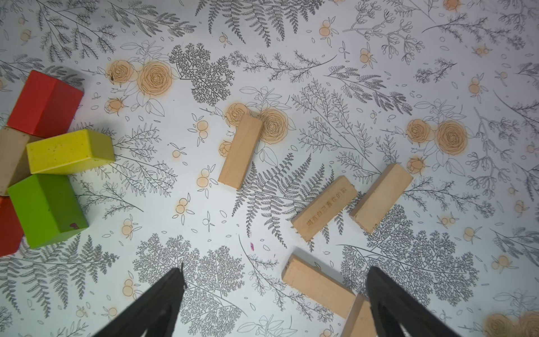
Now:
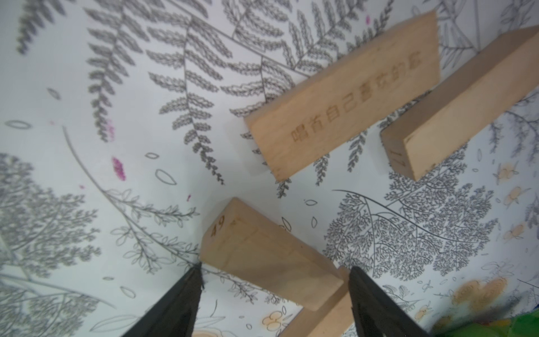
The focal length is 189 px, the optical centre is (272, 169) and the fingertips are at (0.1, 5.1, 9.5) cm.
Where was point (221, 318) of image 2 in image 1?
[295, 330]
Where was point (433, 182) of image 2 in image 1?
[394, 233]
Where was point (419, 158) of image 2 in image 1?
[366, 222]
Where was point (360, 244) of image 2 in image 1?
[365, 277]
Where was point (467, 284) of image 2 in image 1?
[492, 317]
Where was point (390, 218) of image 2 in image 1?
[377, 258]
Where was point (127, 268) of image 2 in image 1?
[252, 292]
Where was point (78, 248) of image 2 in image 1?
[237, 281]
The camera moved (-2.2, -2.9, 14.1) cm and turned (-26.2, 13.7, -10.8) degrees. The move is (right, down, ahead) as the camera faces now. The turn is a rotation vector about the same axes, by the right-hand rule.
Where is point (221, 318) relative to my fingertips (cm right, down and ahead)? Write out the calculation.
In image 1: (295, 330)
Lens distortion: small
With the camera's turn undone = (295, 330) rotated by (26.2, -13.7, 10.8) degrees = (232, 216)
Parallax in y = 216 − 318 = -102 px
Pixels from centre = 216 − 169 = 47 px
Depth = (focal length × move down − pixels from centre × move ahead) ÷ parallax = (189 × (-2.9) − 47 × 14.1) ÷ (-102) = (-548.1 − 662.7) ÷ (-102) = -1210.8 ÷ (-102) = 11.9 cm
Right of the camera ≈ -3.2 cm
Down from the camera ≈ 8.7 cm
From the fingertips = (right, down, depth) − fingertips = (-3.2, 8.7, 11.9) − (0.1, 5.1, 9.5) = (-3.3, 3.6, 2.4) cm
Between the fingers? no
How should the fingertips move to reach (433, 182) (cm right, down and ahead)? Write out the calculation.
In image 1: (394, 233)
Lens distortion: small
With the camera's turn undone = (394, 233) rotated by (26.2, -13.7, 10.8) degrees = (328, 157)
Parallax in x = 328 − 433 = -105 px
Pixels from centre = 328 − 272 = 56 px
Depth = (focal length × move right − pixels from centre × move ahead) ÷ parallax = (189 × (-2.2) − 56 × 14.1) ÷ (-105) = (-415.8 − 789.6) ÷ (-105) = -1205.4 ÷ (-105) = 11.5 cm
Right of the camera = (x − centre x) × depth ÷ focal length = (433 − 272) × 11.5 ÷ 189 = 9.8 cm
Down from the camera = (y − centre y) × depth ÷ focal length = (182 − 169) × 11.5 ÷ 189 = 0.8 cm
From the fingertips = (right, down, depth) − fingertips = (9.8, 0.8, 11.5) − (0.1, 5.1, 9.5) = (9.7, -4.3, 2.0) cm
Between the fingers? no
